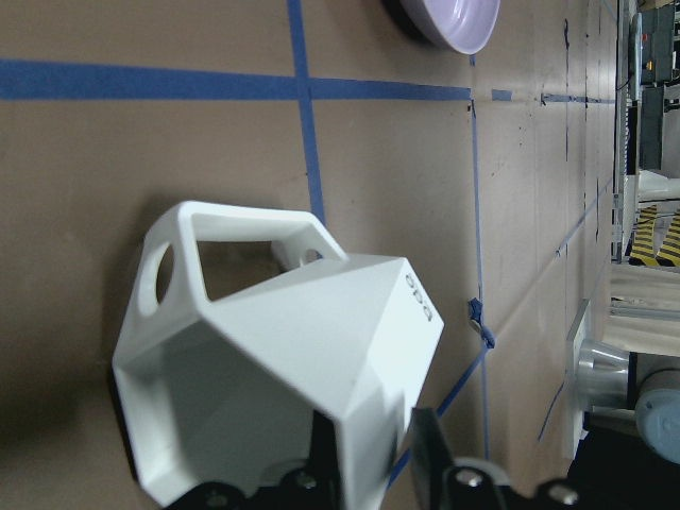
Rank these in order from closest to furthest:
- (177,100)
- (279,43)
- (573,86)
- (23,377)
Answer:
(23,377) → (177,100) → (279,43) → (573,86)

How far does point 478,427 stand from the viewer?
47.0 cm

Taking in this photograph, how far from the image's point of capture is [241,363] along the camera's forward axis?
17.5 centimetres

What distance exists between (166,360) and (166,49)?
0.101 meters

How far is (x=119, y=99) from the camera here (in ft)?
0.484

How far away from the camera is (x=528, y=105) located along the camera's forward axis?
586 mm

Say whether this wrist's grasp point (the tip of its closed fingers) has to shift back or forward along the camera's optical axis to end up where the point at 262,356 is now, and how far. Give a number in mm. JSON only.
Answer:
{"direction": "back", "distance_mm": 42}

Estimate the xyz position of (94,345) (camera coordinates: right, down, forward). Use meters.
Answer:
(-0.073, 0.027, 0.144)

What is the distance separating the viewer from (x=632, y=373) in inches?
36.64

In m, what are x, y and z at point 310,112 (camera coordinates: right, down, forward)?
(-0.016, -0.066, 0.227)

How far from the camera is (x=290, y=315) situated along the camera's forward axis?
13.4 cm

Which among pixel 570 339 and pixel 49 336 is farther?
pixel 570 339

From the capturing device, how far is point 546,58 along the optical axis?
656 mm

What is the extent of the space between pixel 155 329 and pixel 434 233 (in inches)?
9.94

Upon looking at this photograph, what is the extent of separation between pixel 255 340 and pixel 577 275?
1.005 m

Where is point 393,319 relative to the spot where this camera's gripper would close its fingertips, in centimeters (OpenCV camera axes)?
(0.5, -3.7, 0.5)

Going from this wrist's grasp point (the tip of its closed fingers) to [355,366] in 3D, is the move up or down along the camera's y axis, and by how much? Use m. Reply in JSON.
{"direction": "up", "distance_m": 0.028}

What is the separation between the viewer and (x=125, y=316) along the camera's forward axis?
5.94 inches

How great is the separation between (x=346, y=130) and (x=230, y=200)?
0.297ft

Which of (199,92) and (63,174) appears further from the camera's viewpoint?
(199,92)

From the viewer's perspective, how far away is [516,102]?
53.7 centimetres

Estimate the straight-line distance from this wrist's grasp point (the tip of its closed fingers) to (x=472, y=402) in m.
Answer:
0.318

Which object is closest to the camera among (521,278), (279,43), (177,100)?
(177,100)

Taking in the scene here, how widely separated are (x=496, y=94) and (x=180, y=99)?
1.254ft

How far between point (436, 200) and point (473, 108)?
0.112m

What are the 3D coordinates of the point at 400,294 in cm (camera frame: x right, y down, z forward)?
(2.0, 1.5, 17.8)
